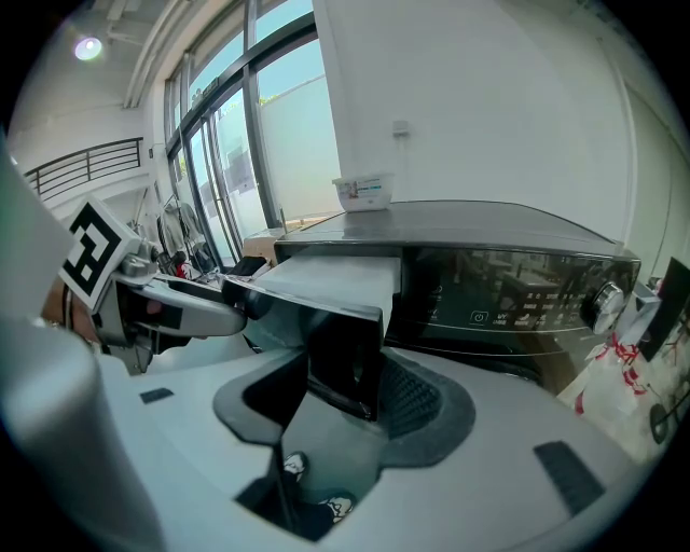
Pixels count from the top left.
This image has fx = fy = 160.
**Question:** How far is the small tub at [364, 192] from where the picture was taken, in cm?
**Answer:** 38.7

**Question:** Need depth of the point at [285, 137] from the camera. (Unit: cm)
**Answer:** 116.4

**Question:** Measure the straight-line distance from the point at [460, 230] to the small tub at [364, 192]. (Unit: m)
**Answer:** 0.283

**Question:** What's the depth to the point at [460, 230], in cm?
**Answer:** 16.1

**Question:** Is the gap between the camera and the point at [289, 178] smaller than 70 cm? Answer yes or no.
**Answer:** no

